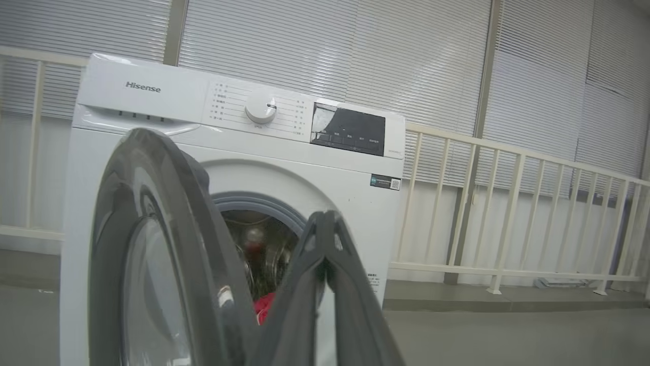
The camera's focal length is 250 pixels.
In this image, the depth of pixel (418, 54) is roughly 1344 millimetres.
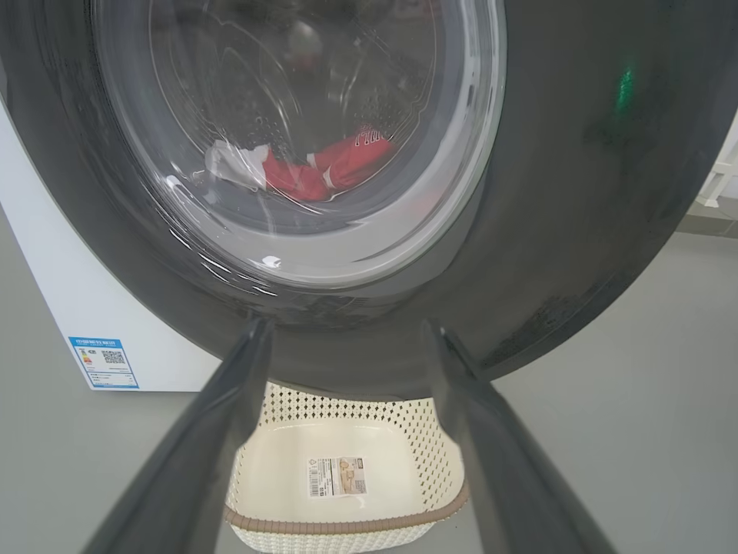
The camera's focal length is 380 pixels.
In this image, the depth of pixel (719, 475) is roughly 575 millimetres.
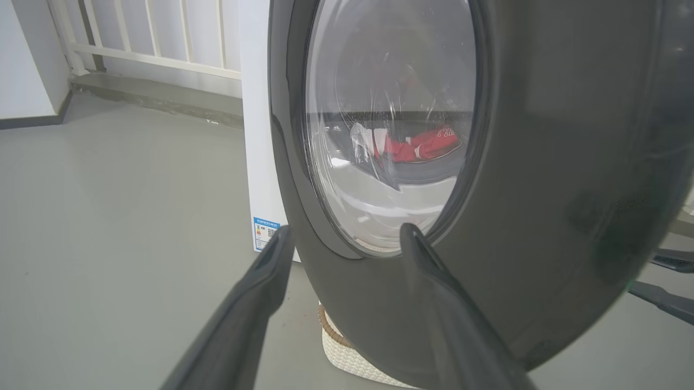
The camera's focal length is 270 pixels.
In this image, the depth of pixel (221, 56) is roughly 1077 millimetres.
